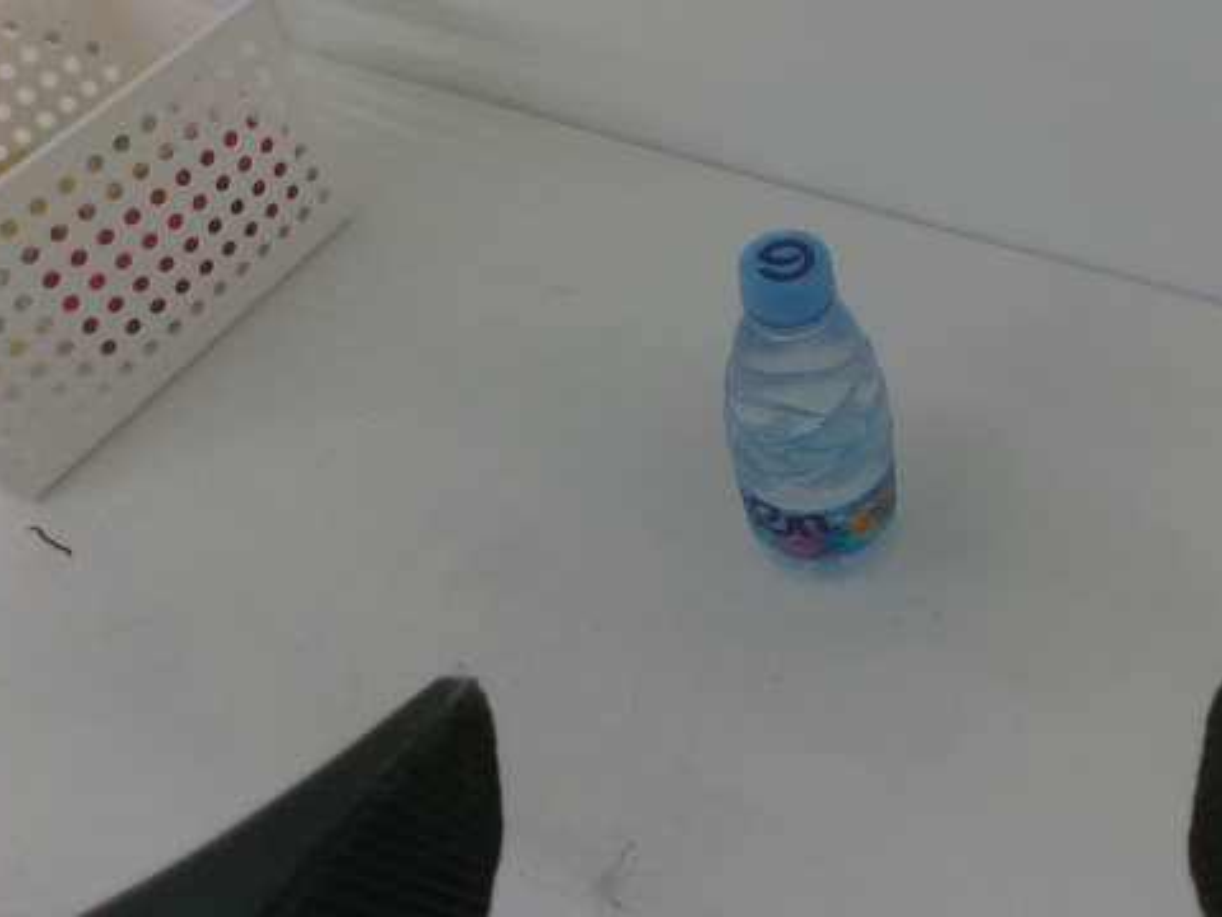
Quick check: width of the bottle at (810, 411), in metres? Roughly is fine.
0.06 metres.
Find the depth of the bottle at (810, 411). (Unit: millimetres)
413 millimetres.
